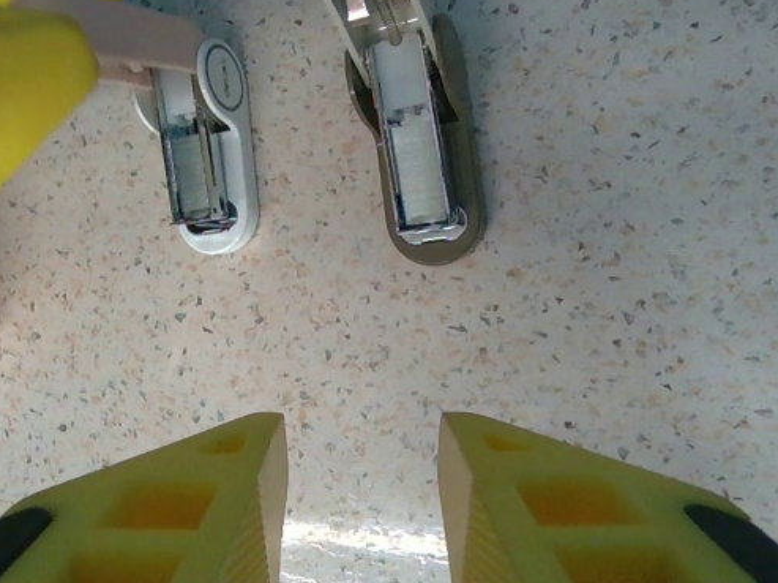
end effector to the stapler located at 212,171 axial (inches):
4.4
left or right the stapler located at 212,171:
left
